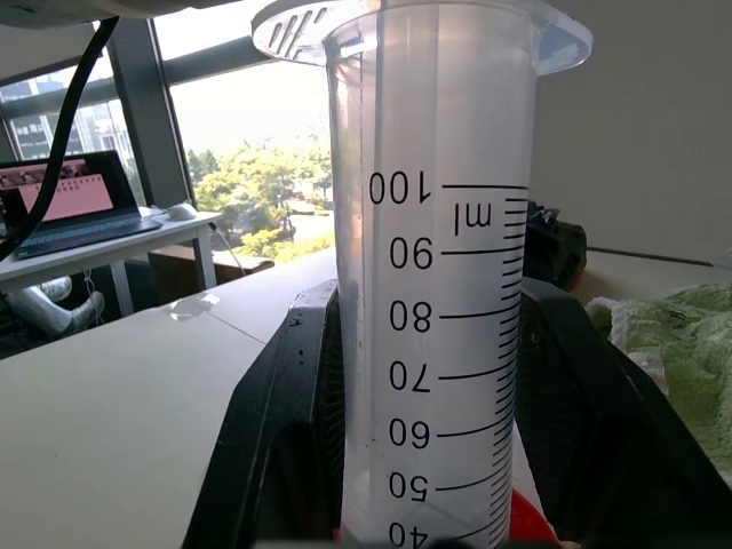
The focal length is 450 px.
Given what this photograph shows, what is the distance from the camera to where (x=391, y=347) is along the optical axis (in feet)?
0.241

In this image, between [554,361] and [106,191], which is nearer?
[554,361]

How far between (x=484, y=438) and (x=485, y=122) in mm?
52

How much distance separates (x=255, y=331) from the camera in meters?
0.491

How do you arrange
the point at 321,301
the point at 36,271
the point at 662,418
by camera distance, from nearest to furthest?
the point at 662,418 < the point at 321,301 < the point at 36,271

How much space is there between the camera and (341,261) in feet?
0.261

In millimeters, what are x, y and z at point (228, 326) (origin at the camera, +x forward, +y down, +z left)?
(509, 59, 149)

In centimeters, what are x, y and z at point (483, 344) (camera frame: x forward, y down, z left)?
(7.4, 1.2, -2.0)

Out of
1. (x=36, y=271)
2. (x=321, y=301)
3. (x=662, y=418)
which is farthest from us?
(x=36, y=271)

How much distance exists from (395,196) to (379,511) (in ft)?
0.188

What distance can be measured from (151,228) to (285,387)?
3.305 ft

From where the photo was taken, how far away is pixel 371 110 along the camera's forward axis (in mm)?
68

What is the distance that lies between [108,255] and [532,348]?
99.8 centimetres

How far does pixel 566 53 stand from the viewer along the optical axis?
7.8cm

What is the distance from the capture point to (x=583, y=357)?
6.5 centimetres

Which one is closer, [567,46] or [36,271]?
[567,46]

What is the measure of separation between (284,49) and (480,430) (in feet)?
0.250

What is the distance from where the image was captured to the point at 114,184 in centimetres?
104.1

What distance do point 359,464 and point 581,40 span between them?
0.273ft

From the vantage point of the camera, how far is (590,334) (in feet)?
0.228

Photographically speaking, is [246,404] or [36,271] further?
[36,271]

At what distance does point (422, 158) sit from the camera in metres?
0.066

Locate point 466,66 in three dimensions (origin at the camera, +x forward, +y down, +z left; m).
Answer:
(0.065, -0.030, -0.015)
